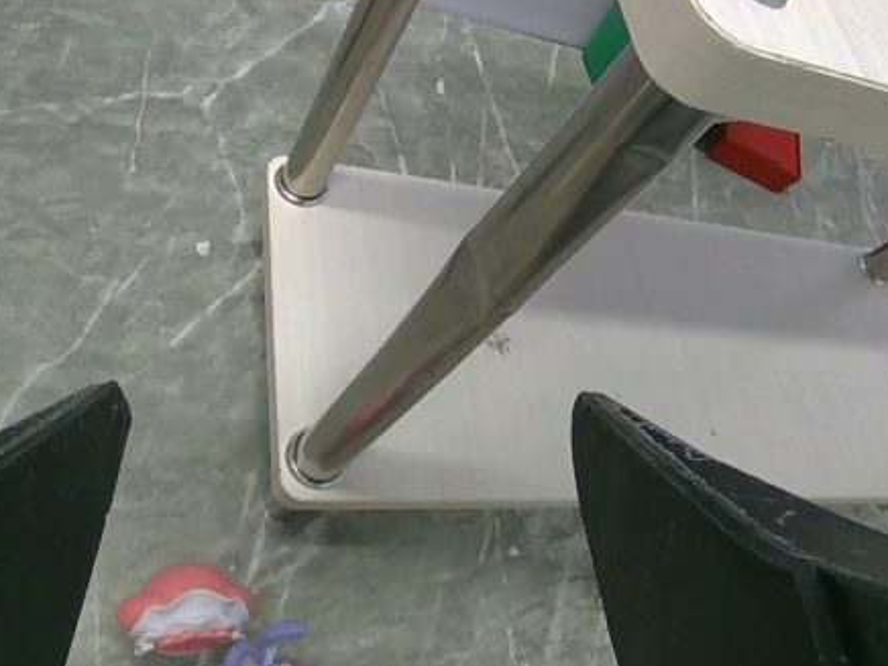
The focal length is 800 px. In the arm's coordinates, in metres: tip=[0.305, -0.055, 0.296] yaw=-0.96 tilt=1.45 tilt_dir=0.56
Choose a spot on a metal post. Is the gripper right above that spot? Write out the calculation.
Metal post: at (481, 265)
Going straight down, the gripper lands at: (164, 621)
Error right in the picture ~ 0.052 m
Error up in the picture ~ 0.070 m
Picture right, in the arm's axes = (cos(yaw), sin(yaw)) = (cos(-0.96), sin(-0.96)) = (0.574, -0.819)
Picture up, in the arm's axes = (-sin(yaw), cos(yaw)) = (0.819, 0.574)
Move = error right * picture right + error up * picture up = 0.052 * (0.574, -0.819) + 0.070 * (0.819, 0.574) = (0.087, -0.002) m
Goal = tip + move = (0.305, -0.055) + (0.087, -0.002) = (0.392, -0.057) m
Length of the move = sqrt(0.087**2 + (-0.002)**2) = 0.087 m
Lined up (within 0.02 m)? 0.087 >= 0.02, so no
